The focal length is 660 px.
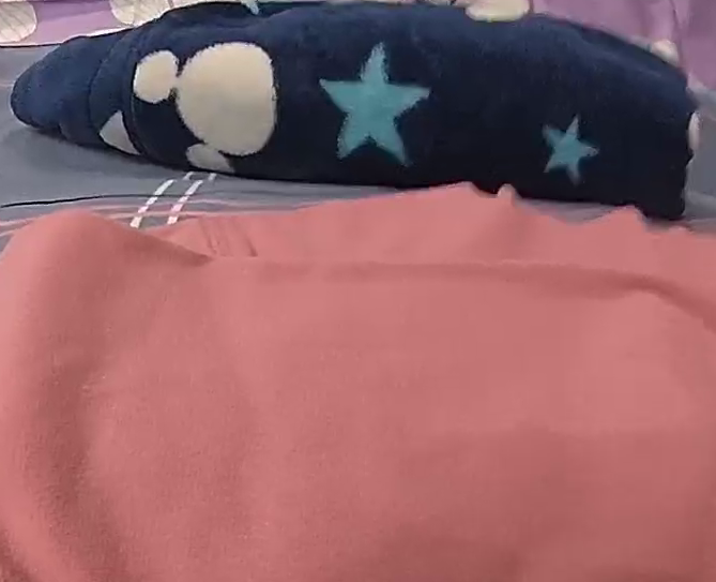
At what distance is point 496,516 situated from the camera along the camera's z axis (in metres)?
0.131

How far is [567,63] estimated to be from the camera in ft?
0.968

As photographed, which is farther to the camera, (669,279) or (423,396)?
(669,279)

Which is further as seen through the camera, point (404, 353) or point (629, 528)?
point (404, 353)

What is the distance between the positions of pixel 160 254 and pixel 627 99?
8.61 inches

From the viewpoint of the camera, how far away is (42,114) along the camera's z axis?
0.383m

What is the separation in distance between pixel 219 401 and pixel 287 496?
0.032m

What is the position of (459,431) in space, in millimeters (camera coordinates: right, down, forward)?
(24, 32, 150)

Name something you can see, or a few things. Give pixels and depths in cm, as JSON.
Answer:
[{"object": "pink garment", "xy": [431, 436], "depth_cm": 14.8}]

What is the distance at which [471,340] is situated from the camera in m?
0.179

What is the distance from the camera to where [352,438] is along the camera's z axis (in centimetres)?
14.6

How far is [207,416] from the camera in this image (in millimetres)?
148

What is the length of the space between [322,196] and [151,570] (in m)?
0.225

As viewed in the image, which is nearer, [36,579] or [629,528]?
[36,579]

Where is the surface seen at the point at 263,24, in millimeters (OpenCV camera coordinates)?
(-50, -155, 357)

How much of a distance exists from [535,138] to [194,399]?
214 millimetres

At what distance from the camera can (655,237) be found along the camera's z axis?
0.813 ft

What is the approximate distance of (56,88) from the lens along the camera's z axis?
375 millimetres
